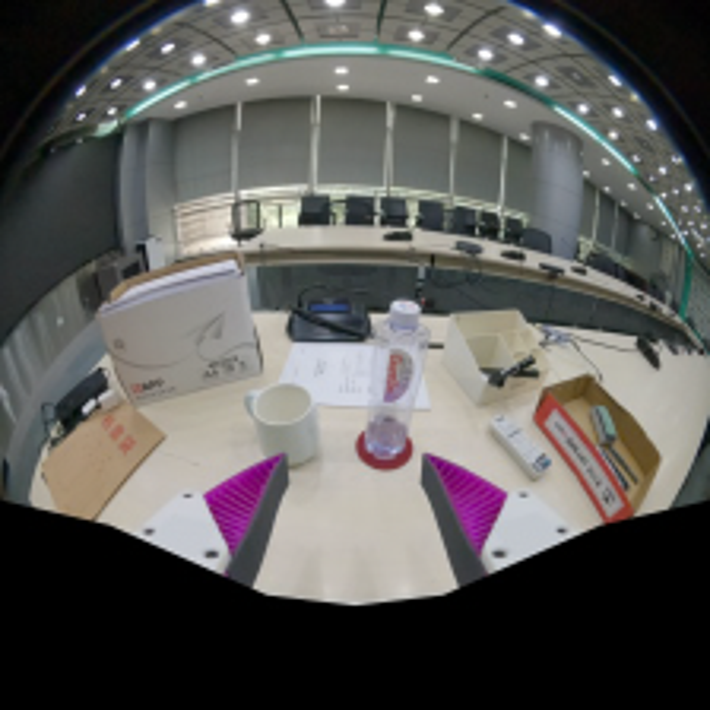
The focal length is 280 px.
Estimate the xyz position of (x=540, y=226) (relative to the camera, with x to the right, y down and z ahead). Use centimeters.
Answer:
(301.9, -208.5, 342.3)

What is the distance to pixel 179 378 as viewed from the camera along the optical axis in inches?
18.18

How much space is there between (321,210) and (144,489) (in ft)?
15.212

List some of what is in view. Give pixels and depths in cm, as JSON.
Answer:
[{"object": "large white cardboard box", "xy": [179, 324], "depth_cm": 41.4}, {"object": "tan open cardboard box", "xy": [502, 343], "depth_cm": 54.2}]

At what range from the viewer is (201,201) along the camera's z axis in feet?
12.680

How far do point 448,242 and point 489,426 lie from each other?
6.079ft

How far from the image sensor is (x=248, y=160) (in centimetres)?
368.3

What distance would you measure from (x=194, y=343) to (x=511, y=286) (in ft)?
7.112

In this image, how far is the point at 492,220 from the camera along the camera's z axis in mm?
4903

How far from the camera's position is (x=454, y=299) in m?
2.085

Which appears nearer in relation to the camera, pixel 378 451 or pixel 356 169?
pixel 378 451

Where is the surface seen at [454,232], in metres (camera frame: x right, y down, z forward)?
(1.896, -2.330, 4.762)

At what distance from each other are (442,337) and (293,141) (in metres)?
4.879

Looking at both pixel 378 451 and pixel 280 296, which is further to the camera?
pixel 280 296

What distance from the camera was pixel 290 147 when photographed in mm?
3714

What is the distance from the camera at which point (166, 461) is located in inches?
13.83

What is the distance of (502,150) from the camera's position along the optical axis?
409.9 centimetres

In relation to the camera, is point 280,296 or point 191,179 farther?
point 191,179
